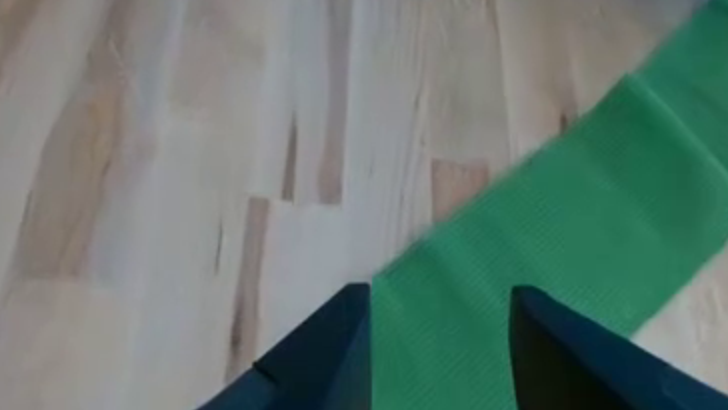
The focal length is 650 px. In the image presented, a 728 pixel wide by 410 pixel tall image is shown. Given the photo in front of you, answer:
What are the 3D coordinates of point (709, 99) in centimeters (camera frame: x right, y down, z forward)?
(20.8, -6.4, 38.3)

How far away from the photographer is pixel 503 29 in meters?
0.378

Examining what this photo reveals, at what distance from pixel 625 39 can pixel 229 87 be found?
244 millimetres

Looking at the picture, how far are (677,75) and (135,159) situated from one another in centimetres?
31.4

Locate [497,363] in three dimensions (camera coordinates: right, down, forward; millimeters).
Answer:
(58, 69, 280)

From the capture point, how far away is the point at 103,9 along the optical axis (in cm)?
32.6

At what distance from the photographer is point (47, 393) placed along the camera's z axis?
0.792 ft

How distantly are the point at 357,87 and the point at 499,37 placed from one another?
0.320ft

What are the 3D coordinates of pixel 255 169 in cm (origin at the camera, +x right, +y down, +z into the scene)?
(-5.0, -1.7, 30.2)

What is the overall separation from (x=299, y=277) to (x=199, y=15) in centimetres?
15.2

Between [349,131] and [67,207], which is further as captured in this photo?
[349,131]

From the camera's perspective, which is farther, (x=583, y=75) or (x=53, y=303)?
(x=583, y=75)

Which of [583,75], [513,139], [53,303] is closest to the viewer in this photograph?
[53,303]

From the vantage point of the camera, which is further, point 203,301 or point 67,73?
point 67,73

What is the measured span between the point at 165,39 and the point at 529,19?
8.27 inches

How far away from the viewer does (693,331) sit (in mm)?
308

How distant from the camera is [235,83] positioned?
322 millimetres

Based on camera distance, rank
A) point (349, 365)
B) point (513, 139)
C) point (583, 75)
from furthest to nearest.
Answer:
point (583, 75), point (513, 139), point (349, 365)

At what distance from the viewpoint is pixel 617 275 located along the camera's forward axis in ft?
1.029

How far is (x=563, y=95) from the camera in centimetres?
36.3

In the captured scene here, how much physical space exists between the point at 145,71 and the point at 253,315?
133 millimetres

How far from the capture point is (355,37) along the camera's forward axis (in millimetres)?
351

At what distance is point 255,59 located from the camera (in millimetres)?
331
